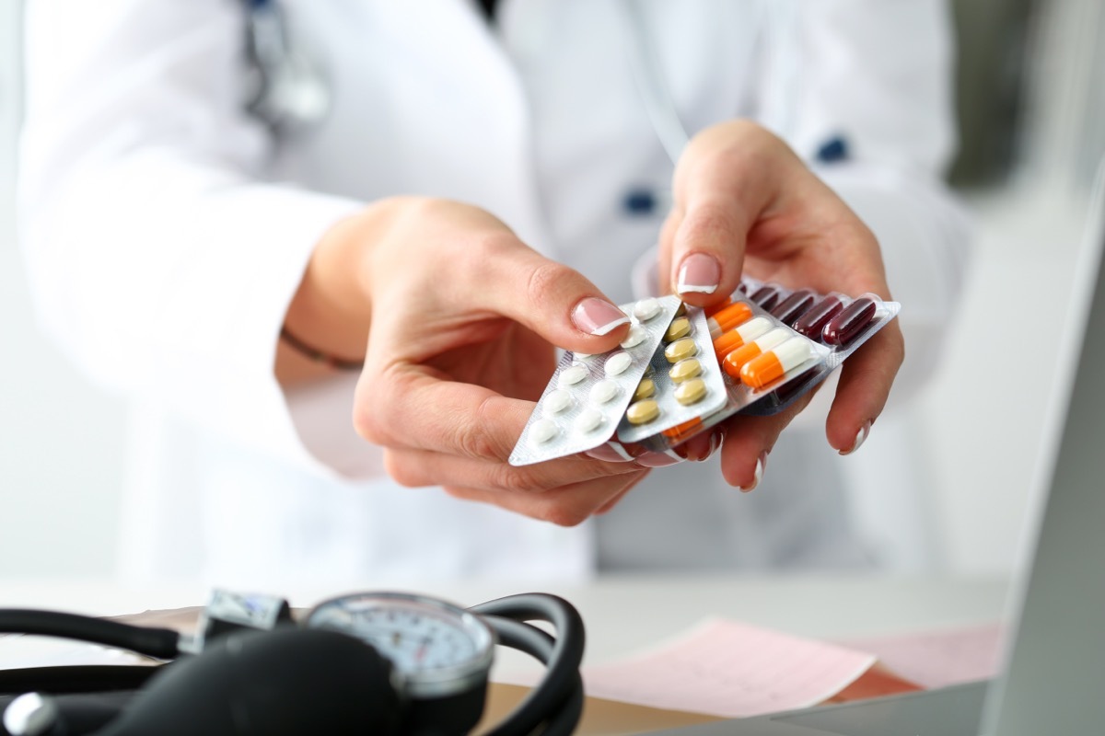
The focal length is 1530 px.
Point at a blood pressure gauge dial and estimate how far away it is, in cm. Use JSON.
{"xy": [415, 639], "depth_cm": 37.9}
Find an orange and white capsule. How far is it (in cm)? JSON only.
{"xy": [775, 362], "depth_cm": 42.6}
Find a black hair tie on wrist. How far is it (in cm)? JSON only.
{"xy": [319, 353], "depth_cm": 64.5}
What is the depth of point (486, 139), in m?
0.78
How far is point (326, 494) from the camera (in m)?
0.80
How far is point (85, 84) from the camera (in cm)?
72.3
